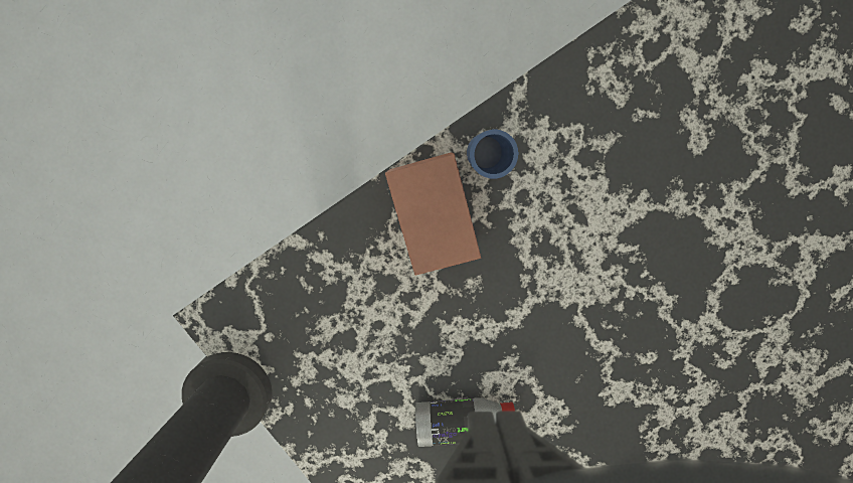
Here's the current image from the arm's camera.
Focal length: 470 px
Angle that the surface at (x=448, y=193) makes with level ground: 0 degrees
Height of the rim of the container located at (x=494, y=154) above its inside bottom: 5.6 cm
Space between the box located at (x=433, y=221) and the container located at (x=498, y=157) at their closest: 1.2 cm
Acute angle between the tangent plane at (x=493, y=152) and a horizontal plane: 0 degrees
